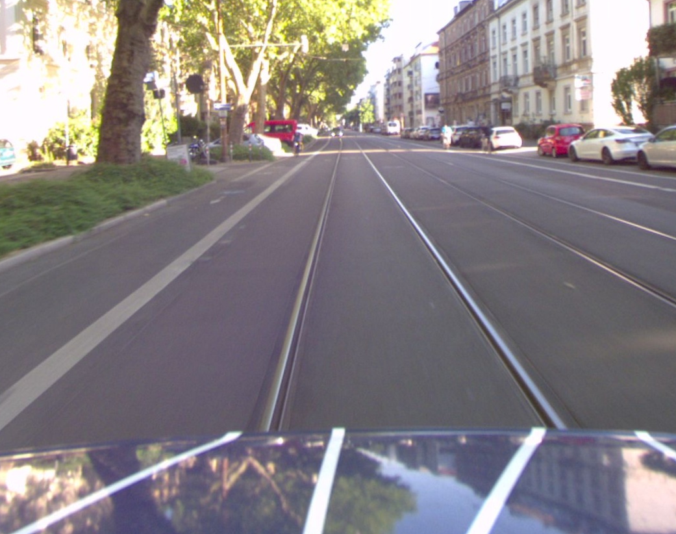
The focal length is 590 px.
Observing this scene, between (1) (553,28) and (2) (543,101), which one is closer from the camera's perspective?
(1) (553,28)

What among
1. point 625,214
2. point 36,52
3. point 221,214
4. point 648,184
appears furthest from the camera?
point 36,52

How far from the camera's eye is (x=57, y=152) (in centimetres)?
2939

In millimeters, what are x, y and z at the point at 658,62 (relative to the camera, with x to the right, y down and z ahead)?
(16158, -10229, 28265)

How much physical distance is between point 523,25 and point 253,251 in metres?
46.9

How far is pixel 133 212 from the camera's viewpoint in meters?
11.9

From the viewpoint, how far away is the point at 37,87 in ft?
99.0

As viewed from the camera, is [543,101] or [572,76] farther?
[543,101]

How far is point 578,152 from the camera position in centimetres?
2364

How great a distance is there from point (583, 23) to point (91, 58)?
32.3m

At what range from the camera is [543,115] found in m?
44.8

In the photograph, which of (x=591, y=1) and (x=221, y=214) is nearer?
(x=221, y=214)

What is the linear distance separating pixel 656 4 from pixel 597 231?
2537cm

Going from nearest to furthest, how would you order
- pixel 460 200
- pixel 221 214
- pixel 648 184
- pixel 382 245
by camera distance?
pixel 382 245
pixel 221 214
pixel 460 200
pixel 648 184

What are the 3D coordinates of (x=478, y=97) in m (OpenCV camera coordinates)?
(15.39, -18.44, 62.10)

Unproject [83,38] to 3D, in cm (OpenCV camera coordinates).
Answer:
(-1623, -1441, 3533)

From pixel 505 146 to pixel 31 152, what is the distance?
88.5 ft

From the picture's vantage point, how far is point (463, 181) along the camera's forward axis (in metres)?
16.8

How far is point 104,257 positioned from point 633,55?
36.2 m

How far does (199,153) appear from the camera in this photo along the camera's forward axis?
28307mm

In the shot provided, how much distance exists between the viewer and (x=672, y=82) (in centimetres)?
2617

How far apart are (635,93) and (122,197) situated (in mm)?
25652

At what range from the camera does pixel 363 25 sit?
4492 cm
